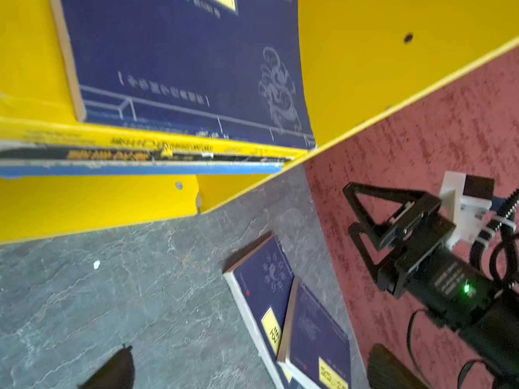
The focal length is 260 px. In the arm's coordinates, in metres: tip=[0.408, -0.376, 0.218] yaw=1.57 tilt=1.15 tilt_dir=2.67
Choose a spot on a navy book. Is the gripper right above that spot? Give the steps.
Navy book: at (183, 54)
Spot straight below the gripper: (77, 362)
Error right in the image: about -0.038 m (measured in the arm's xy plane; from this camera angle, the point appears right of the landing spot)
Error up in the image: about 0.138 m
Image right, in the arm's axes = (cos(yaw), sin(yaw)) = (cos(1.57), sin(1.57)) = (0.001, 1.000)
Image up, in the arm's axes = (-sin(yaw), cos(yaw)) = (-1.000, 0.001)
Move = error right * image right + error up * image up = -0.038 * (0.001, 1.000) + 0.138 * (-1.000, 0.001) = (-0.138, -0.038) m
Goal = tip + move = (0.408, -0.376) + (-0.138, -0.038) = (0.270, -0.414) m
Length of the move = sqrt((-0.138)^2 + (-0.038)^2) = 0.143 m
Lined up (within 0.02 m)? 0.143 >= 0.02, so no
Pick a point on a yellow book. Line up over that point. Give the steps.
Yellow book: at (18, 81)
Spot straight below the gripper: (77, 362)
Error right in the image: about -0.088 m
Error up in the image: about 0.080 m
Image right, in the arm's axes = (cos(yaw), sin(yaw)) = (cos(1.57), sin(1.57)) = (0.001, 1.000)
Image up, in the arm's axes = (-sin(yaw), cos(yaw)) = (-1.000, 0.001)
Move = error right * image right + error up * image up = -0.088 * (0.001, 1.000) + 0.080 * (-1.000, 0.001) = (-0.080, -0.088) m
Goal = tip + move = (0.408, -0.376) + (-0.080, -0.088) = (0.328, -0.464) m
Length of the move = sqrt((-0.080)^2 + (-0.088)^2) = 0.119 m
Lined up before moving (within 0.02 m)? 0.119 >= 0.02, so no
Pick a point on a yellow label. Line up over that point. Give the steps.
Yellow label: at (330, 379)
Spot straight below the gripper: (77, 362)
Error right in the image: about 0.349 m
Error up in the image: about -0.025 m
Image right, in the arm's axes = (cos(yaw), sin(yaw)) = (cos(1.57), sin(1.57)) = (0.001, 1.000)
Image up, in the arm's axes = (-sin(yaw), cos(yaw)) = (-1.000, 0.001)
Move = error right * image right + error up * image up = 0.349 * (0.001, 1.000) + (-0.025) * (-1.000, 0.001) = (0.025, 0.349) m
Goal = tip + move = (0.408, -0.376) + (0.025, 0.349) = (0.433, -0.027) m
Length of the move = sqrt(0.025^2 + 0.349^2) = 0.350 m
Lined up before moving (within 0.02 m)? 0.350 >= 0.02, so no
